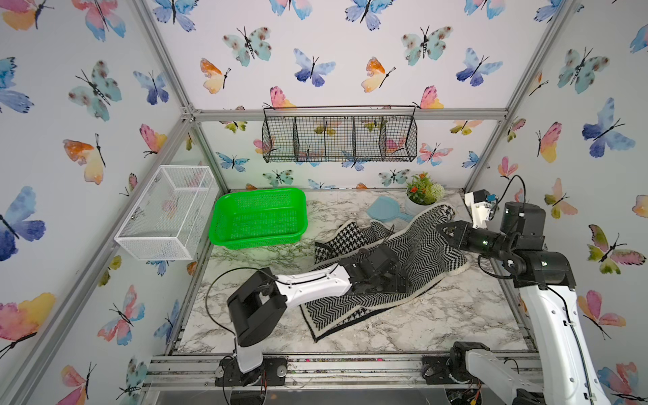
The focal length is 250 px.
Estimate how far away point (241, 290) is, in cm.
49.5
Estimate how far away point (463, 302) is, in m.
0.894
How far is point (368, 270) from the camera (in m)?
0.640
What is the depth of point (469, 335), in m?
0.825
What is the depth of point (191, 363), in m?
0.781
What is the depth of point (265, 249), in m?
1.026
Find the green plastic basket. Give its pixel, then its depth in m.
(243, 219), 1.123 m
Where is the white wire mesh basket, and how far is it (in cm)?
(178, 203), 92.2 cm
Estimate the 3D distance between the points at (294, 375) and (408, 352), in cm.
35.6
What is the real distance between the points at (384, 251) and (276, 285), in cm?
28.4
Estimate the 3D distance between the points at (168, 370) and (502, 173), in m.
1.354
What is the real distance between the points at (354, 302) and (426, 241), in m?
0.311
